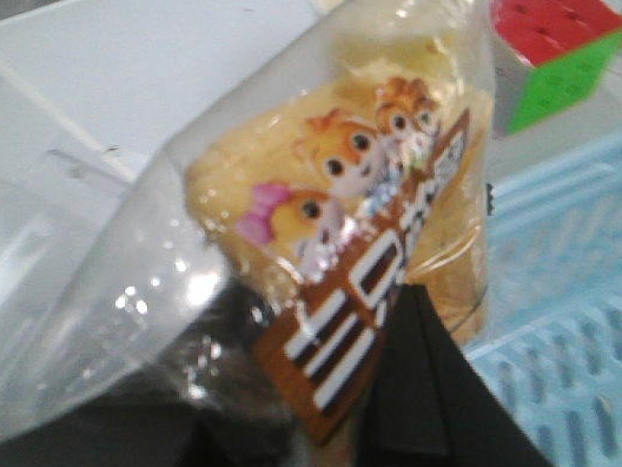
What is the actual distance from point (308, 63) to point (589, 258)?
0.303 m

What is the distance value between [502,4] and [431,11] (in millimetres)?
372

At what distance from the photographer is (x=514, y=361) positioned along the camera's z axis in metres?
0.408

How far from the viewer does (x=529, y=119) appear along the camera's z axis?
0.487 metres

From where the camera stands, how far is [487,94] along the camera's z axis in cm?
12.6

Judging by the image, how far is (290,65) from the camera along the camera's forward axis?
0.123 m

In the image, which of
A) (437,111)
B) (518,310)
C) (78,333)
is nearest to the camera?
(437,111)

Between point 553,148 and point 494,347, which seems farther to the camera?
point 553,148

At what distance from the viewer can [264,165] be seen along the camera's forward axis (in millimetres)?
97

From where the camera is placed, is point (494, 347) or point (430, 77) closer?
point (430, 77)

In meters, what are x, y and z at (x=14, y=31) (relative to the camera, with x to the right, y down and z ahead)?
(-0.321, -0.219, 0.626)

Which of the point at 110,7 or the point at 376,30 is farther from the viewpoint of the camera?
the point at 110,7

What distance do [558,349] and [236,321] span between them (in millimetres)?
374

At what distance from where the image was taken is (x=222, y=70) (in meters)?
0.569

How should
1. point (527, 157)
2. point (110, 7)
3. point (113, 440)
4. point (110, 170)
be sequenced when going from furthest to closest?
1. point (110, 7)
2. point (110, 170)
3. point (527, 157)
4. point (113, 440)

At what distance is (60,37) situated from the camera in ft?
2.014

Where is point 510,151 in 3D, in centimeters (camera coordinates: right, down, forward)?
(17.2, -7.0, 49.1)

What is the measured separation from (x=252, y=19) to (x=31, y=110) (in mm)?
238

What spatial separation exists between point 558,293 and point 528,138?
156 millimetres

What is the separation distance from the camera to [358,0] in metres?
0.131

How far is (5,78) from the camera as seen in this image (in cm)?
59.5

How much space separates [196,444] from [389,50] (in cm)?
8.3

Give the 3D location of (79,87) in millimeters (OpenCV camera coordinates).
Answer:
(-231, -146, 579)
